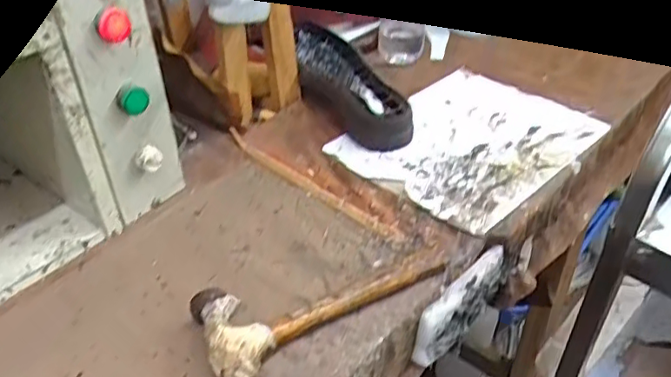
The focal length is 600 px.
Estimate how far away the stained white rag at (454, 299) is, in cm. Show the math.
Opposite edges: (502, 263), (411, 358)
Real size ≈ 13.3 cm
Size in the image = √((502 - 411)² + (358 - 263)²) = 132 px
Depth = focal length × real size / size in the image = 600 × 13.3 / 132 = 60.5 cm
